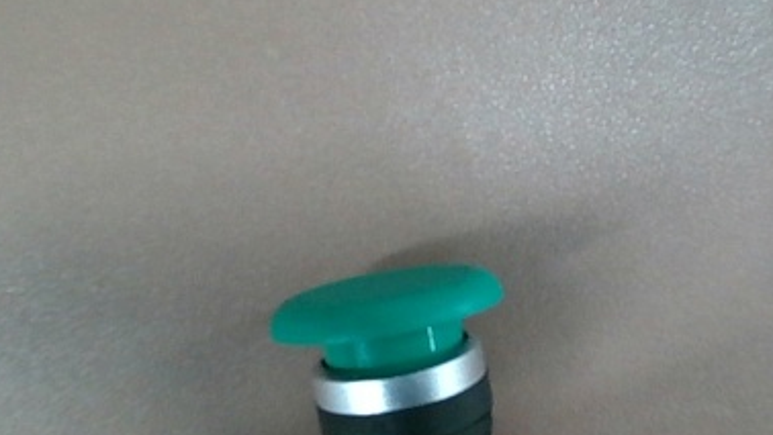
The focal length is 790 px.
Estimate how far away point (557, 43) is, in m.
0.15
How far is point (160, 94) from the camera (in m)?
0.15
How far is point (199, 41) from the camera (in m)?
0.15
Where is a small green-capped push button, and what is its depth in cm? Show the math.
Pixel: (381, 325)
Opposite edges: (287, 343), (497, 301)
Size in the image = √((497 − 287)² + (343 − 301)²) = 214 px
True size ≈ 3.5 cm
Depth = focal length × true size / size in the image = 790 × 3.5 / 214 = 12.9 cm
